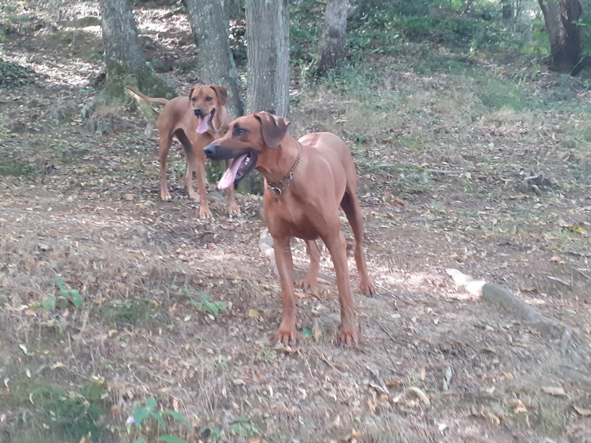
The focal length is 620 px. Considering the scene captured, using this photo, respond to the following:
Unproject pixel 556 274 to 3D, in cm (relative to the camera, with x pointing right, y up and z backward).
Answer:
(279, -57, -663)

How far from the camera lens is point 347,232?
7.72 metres

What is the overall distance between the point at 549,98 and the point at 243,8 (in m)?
9.31

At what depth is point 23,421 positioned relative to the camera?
341cm

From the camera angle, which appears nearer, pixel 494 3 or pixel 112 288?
pixel 112 288

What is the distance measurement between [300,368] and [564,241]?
15.6 ft

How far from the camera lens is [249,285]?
5315 millimetres

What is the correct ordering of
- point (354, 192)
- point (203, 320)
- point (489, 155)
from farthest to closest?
point (489, 155) > point (354, 192) > point (203, 320)

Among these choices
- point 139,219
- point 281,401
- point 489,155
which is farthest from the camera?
point 489,155

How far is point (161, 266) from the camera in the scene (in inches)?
206

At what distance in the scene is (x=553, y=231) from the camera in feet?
26.7

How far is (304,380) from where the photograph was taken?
424 cm

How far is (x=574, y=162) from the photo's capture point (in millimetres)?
11661

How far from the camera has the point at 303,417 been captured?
386 cm

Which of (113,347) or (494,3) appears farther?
(494,3)

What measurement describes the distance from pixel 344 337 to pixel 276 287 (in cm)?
103

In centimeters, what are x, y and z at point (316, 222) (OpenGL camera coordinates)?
(15, -1, -444)

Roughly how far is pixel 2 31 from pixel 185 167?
10.1 meters

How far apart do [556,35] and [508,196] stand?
11242mm

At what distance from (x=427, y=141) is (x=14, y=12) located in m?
13.0

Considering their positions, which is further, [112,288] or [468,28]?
[468,28]

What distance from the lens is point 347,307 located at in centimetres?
470

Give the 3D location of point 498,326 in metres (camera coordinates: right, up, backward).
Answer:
(1.71, -0.89, -5.22)
